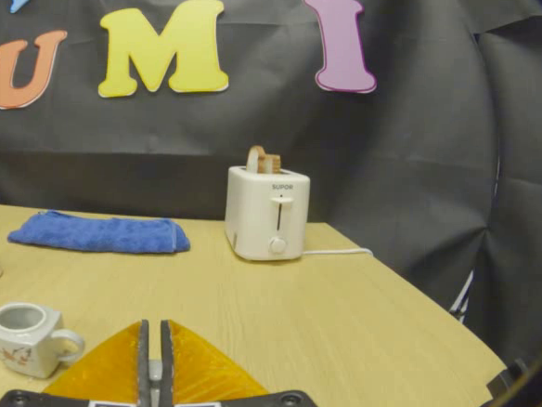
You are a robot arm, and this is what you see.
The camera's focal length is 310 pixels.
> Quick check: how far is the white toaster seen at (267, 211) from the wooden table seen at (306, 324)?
9.0 in
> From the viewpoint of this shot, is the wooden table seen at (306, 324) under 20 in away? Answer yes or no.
yes
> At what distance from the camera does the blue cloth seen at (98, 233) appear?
19.5 in
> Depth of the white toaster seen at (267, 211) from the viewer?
19.4 in
